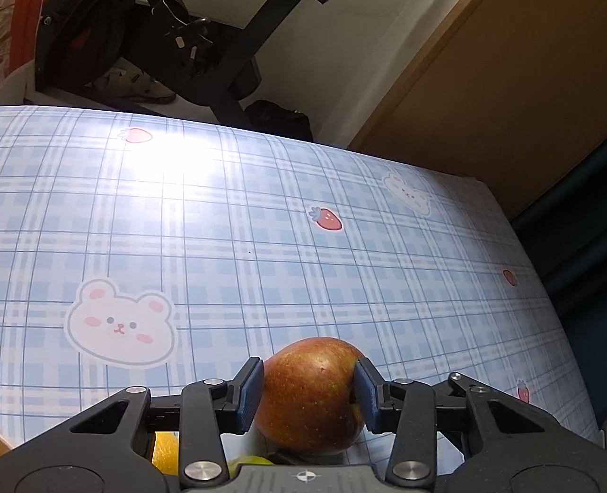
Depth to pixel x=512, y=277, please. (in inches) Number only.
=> 16.0
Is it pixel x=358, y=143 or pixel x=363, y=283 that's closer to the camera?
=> pixel x=363, y=283
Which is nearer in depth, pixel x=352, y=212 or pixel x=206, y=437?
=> pixel x=206, y=437
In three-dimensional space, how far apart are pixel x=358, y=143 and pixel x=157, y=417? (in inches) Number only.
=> 21.1
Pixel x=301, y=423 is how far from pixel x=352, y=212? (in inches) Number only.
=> 8.8
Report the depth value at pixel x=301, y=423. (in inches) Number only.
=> 5.3
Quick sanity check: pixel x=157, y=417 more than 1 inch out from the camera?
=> Yes
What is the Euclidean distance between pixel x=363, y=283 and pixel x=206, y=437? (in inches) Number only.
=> 8.8
